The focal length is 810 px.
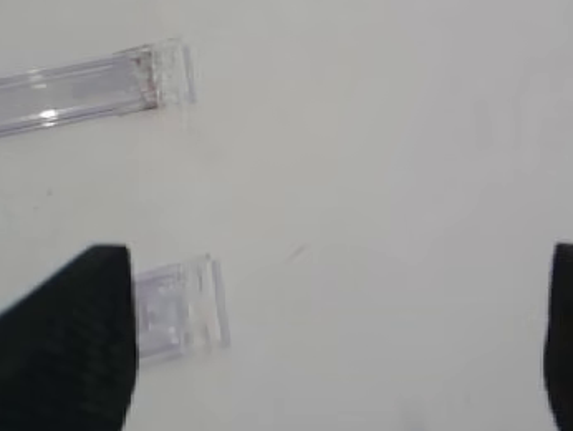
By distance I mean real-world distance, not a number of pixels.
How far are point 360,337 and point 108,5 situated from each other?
228 mm

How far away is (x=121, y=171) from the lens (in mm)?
383

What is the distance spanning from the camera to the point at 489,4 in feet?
1.344

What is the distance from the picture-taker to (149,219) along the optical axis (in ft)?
1.212

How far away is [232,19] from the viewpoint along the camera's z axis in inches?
16.60

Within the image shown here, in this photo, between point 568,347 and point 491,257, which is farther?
point 491,257

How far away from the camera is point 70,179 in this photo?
0.384m

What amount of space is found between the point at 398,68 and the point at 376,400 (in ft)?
0.535

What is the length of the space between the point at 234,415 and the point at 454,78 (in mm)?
188

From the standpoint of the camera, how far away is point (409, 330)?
0.334 metres

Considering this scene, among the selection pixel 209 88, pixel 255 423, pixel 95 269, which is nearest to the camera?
pixel 95 269

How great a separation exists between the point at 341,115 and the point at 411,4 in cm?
8.0

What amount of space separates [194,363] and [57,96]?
6.20 inches

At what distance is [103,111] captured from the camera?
1.312 feet

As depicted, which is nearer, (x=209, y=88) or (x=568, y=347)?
(x=568, y=347)

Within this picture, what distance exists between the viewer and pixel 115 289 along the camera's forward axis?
0.373 ft

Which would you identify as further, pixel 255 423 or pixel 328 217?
pixel 328 217

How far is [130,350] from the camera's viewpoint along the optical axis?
0.123 meters

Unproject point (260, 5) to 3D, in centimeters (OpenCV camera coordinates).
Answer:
(-1.4, -11.2, 42.4)

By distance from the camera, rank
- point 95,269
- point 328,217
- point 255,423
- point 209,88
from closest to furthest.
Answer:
1. point 95,269
2. point 255,423
3. point 328,217
4. point 209,88

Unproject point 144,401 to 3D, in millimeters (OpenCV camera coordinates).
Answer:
(-55, 72, 331)

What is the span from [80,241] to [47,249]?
0.047 ft

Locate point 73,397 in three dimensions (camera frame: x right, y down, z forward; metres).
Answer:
(-0.025, 0.021, 0.102)
